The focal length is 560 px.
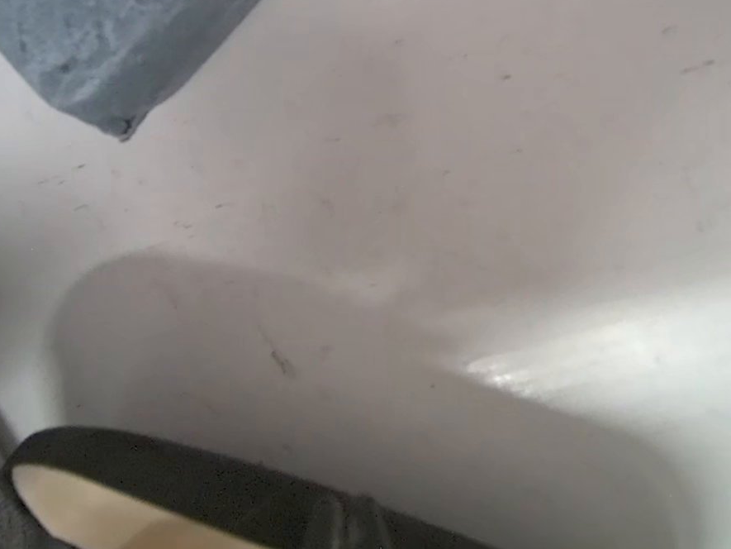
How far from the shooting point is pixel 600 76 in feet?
0.363

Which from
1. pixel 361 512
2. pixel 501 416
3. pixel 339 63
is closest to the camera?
pixel 361 512

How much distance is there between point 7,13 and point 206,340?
0.255 ft

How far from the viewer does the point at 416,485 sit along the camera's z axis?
0.144 m

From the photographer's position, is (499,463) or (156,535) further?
(499,463)

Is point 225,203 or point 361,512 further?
point 225,203

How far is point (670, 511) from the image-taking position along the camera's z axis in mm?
139

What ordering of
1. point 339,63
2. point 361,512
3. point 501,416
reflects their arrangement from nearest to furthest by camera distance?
point 361,512 < point 339,63 < point 501,416

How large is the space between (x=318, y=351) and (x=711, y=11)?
105 millimetres

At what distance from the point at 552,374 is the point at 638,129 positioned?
0.053 m

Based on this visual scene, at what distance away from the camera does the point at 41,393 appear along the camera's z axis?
0.147 meters

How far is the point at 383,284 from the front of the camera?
129 millimetres

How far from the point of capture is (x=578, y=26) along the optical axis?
108mm

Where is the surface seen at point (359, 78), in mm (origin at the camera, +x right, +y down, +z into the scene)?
(-1, -39, 115)

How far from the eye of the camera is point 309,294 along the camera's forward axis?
131mm

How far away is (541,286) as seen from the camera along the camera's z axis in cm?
12.5

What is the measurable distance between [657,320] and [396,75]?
2.93 inches

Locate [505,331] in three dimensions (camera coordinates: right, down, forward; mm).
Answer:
(31, 11, 129)

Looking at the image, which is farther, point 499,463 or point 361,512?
point 499,463

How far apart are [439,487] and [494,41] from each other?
3.86 inches

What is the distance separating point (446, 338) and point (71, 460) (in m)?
0.085

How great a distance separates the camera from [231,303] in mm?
133

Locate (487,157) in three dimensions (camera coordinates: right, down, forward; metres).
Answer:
(0.026, -0.024, 0.117)
